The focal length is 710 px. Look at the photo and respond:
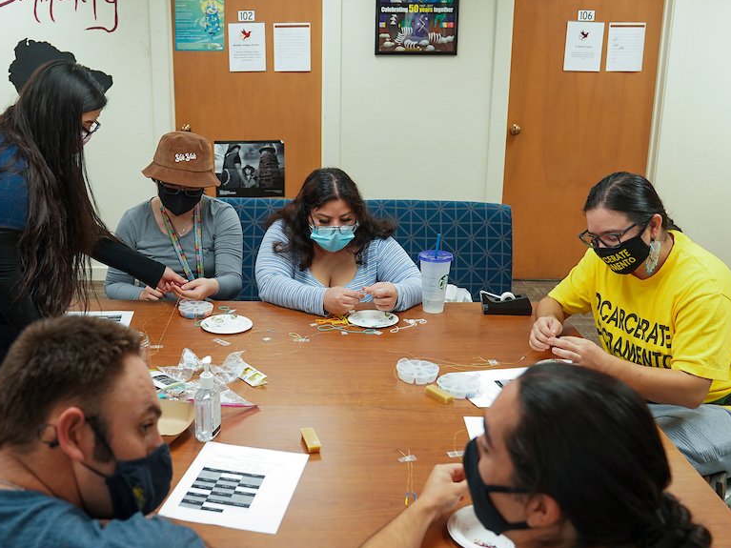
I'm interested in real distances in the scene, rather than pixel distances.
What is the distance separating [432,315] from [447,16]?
2748 mm

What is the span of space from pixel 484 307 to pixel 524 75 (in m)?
2.76

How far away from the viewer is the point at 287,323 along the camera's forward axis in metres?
2.28

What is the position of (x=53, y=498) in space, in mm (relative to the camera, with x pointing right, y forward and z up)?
(-377, 830, -273)

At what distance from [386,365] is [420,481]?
22.2 inches

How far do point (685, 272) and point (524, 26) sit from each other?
3.14 metres

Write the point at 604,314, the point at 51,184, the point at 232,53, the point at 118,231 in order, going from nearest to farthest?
1. the point at 51,184
2. the point at 604,314
3. the point at 118,231
4. the point at 232,53

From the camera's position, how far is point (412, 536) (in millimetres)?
1203

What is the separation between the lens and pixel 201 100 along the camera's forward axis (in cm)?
460

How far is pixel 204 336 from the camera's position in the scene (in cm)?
212

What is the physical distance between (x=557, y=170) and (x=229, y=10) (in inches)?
94.4

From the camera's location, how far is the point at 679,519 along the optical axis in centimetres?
93

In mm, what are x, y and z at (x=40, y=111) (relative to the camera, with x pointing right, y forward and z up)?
(-835, 1757, 417)

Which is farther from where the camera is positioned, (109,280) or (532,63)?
(532,63)

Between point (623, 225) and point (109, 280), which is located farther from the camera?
point (109, 280)

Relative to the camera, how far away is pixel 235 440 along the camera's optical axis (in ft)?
5.06

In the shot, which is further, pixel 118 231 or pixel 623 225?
pixel 118 231

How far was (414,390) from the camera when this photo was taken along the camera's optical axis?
183cm

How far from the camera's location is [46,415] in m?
0.87

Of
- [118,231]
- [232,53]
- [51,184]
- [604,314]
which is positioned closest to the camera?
[51,184]

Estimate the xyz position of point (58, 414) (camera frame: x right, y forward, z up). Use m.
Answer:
(-0.39, 0.87, -0.18)

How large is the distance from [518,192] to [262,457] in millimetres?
3821

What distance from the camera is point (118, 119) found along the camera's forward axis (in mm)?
4518
